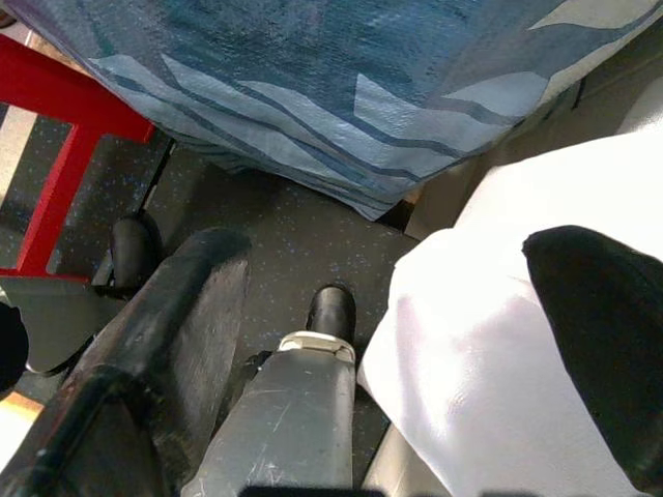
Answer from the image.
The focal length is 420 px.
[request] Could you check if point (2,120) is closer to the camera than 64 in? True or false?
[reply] True
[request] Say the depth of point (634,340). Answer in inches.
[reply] 2.6 in
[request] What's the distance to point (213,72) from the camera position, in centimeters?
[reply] 26.9 cm
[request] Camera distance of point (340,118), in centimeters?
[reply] 27.0 cm
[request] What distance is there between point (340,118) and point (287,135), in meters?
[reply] 0.077 m
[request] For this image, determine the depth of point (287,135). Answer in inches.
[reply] 13.2 in
